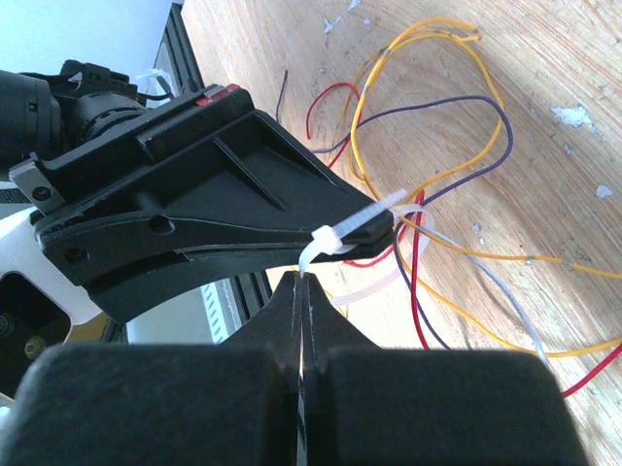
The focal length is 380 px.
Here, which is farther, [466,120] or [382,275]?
[382,275]

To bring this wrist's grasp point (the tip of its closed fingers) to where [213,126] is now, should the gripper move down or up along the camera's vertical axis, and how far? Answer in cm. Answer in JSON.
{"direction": "up", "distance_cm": 6.2}

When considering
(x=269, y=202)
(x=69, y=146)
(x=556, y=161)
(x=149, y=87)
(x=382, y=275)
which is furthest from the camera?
(x=149, y=87)

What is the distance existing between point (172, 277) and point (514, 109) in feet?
0.567

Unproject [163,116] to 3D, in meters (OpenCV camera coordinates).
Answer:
(-0.059, -0.047, 0.151)

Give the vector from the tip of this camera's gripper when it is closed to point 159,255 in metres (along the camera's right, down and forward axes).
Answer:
(-0.055, -0.010, 0.001)

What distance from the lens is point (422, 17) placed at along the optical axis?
0.743ft

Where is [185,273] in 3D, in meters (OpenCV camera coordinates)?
(-0.051, 0.015, 0.152)

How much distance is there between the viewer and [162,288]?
0.157 m

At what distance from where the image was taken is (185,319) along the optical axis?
50.6 cm

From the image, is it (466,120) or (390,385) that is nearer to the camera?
(390,385)

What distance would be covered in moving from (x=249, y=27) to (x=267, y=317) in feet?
1.344

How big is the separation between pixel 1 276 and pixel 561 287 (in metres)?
0.232

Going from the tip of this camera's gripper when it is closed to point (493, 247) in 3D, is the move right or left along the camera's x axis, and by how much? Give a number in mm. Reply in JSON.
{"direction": "right", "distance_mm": 93}

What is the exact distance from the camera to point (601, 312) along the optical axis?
14.9 cm

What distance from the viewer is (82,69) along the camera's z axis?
0.243m

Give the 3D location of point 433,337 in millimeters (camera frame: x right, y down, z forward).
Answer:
(66, 56, 210)

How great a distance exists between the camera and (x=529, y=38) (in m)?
0.177

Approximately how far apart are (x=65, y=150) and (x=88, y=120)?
19 millimetres

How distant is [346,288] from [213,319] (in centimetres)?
22.1

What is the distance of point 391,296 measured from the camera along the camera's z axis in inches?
9.28

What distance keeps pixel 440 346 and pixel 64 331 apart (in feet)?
0.610

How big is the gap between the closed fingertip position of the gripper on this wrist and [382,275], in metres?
0.107

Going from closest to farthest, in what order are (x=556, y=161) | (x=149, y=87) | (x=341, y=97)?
1. (x=556, y=161)
2. (x=341, y=97)
3. (x=149, y=87)

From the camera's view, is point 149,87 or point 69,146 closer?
point 69,146

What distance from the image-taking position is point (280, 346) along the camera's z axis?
0.077 metres

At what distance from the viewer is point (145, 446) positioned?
2.8cm
